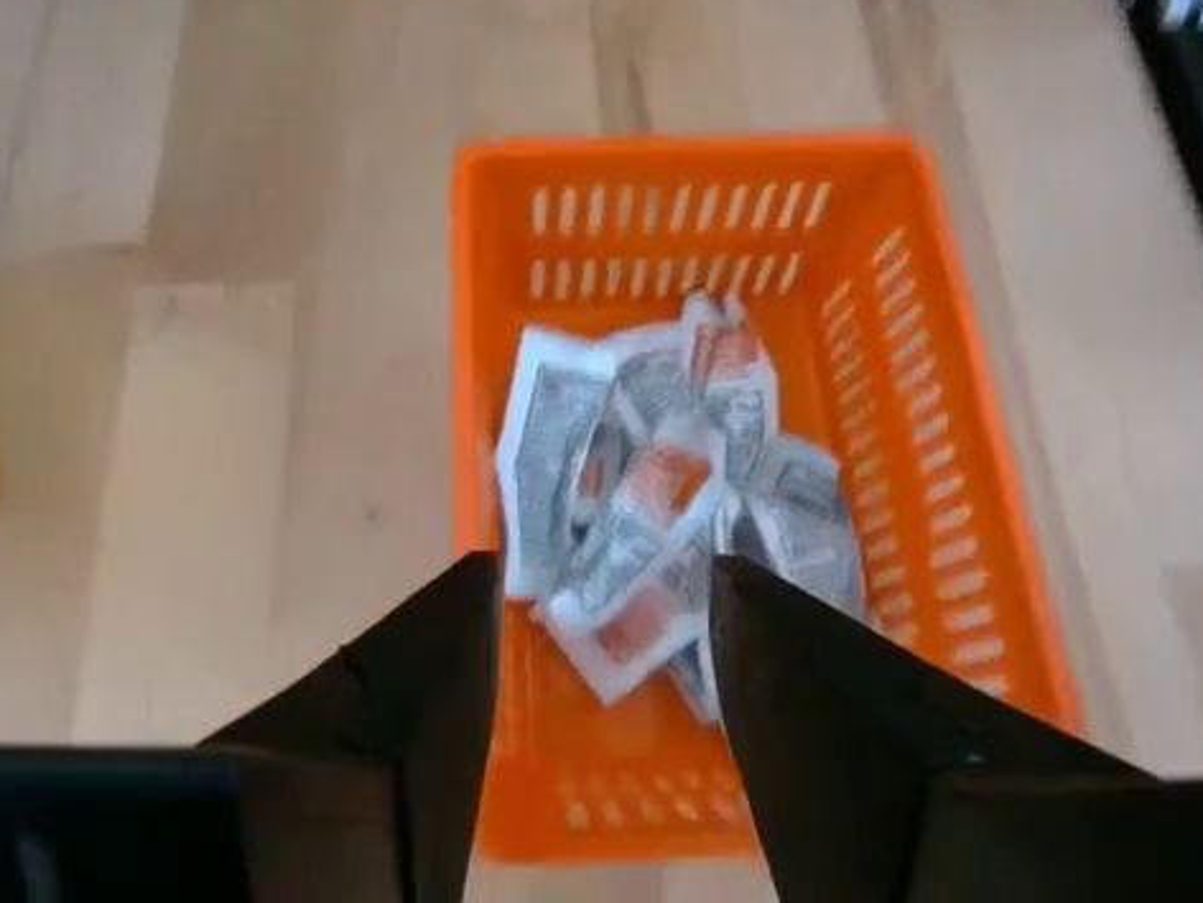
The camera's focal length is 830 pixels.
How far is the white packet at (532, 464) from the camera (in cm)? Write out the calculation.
Physical span ~ 2.1 cm
Endpoints: (495, 455), (580, 476)
Span in the image = sqrt((580 - 495)**2 + (476 - 455)**2) = 88 px
Distance = focal length * physical span / span in the image = 830 * 2.1 / 88 = 19.8 cm
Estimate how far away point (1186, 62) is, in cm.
27.4
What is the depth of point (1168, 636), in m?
0.212
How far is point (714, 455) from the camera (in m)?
0.206
